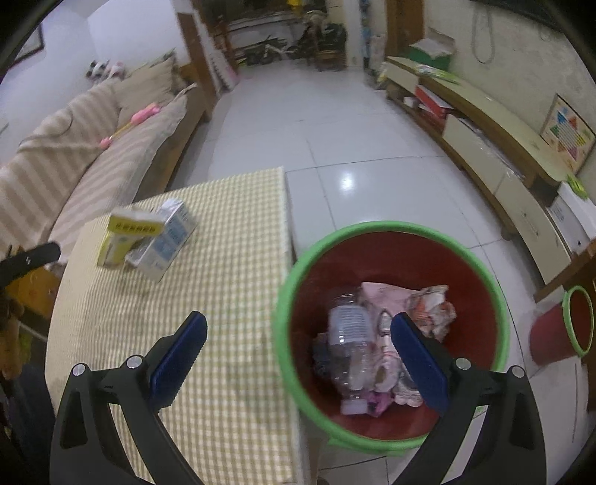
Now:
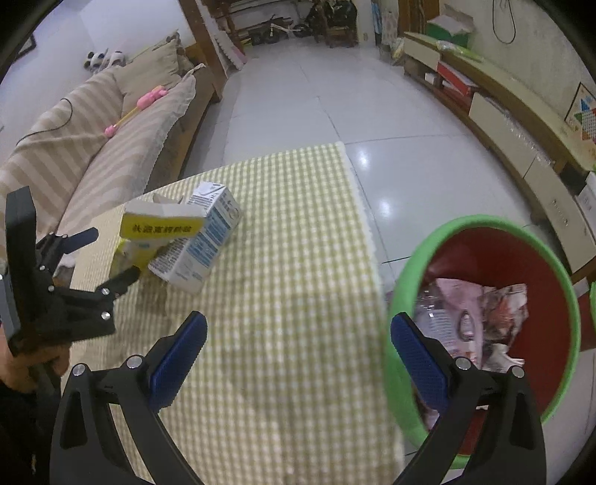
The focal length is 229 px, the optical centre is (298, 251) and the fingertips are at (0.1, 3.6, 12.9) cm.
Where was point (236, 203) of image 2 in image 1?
[192, 215]
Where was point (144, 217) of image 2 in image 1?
[124, 219]
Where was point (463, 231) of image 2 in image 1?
[364, 235]
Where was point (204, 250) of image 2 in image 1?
[166, 248]
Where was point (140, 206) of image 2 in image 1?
[121, 211]
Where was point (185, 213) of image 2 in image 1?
[151, 219]
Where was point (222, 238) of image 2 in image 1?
[180, 241]
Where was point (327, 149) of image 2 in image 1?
[269, 173]
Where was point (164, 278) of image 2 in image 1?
[135, 265]
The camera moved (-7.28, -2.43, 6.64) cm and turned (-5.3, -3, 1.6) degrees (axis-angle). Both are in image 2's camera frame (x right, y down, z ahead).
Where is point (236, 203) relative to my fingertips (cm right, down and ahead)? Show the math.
Same point in image 1: (192, 215)
Lens distortion: too large to triangulate
Depth by eye: about 24.6 cm
Right of the camera: about -7.0 cm
Down from the camera: about -5.4 cm
From the fingertips = (right, down, depth) - fingertips = (-7.0, -5.4, 24.6) - (0.1, 3.6, 12.9) = (-7.1, -9.0, 11.7) cm
Would the fingertips close on that exact spot? no
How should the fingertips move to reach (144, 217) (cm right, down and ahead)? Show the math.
Same point in image 1: (124, 219)
Lens distortion: too large to triangulate
Depth by eye: about 14.0 cm
Right of the camera: about -11.4 cm
Down from the camera: about -2.5 cm
From the fingertips = (right, down, depth) - fingertips = (-11.4, -2.5, 14.0) - (0.1, 3.6, 12.9) = (-11.5, -6.1, 1.1) cm
Would the fingertips close on that exact spot? no
